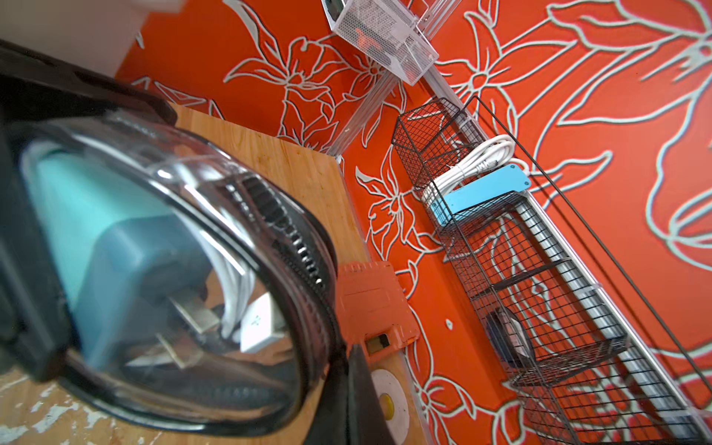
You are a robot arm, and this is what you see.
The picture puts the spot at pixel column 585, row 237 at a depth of 39.4 cm.
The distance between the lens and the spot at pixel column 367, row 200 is 79.4 cm.
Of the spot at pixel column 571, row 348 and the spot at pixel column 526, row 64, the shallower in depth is the spot at pixel column 571, row 348.
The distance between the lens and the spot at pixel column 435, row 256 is 59.9 cm.
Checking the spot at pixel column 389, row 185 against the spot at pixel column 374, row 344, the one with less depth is the spot at pixel column 374, row 344.
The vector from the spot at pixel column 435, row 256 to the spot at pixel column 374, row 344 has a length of 23.6 cm.
